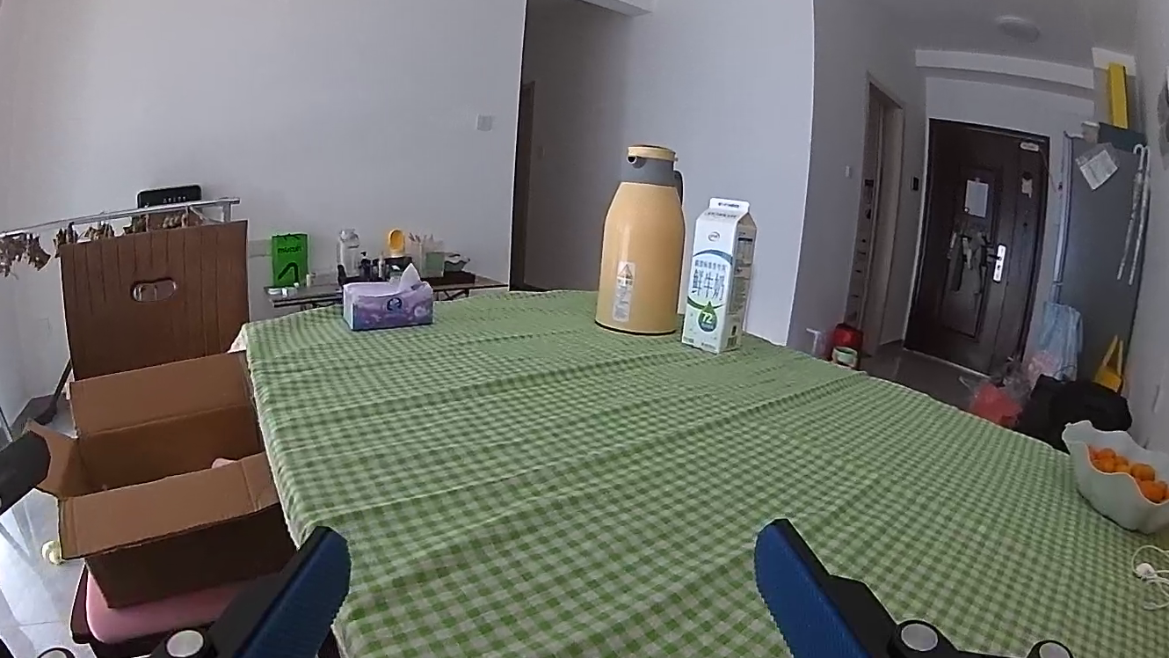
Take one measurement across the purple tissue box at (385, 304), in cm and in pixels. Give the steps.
Physical size ≈ 14.4 cm
Endpoints: (343, 307), (433, 301)
Size in the image = √((433 - 343)² + (307 - 301)²) = 90 px
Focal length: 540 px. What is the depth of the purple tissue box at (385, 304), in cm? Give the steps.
Depth = focal length × physical size / size in the image = 540 × 14.4 / 90 = 86.4 cm
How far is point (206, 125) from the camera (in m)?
2.04
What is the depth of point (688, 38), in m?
3.12
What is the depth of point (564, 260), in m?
4.56
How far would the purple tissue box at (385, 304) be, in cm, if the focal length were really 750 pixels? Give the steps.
Depth = focal length × physical size / size in the image = 750 × 14.4 / 90 = 120.0 cm
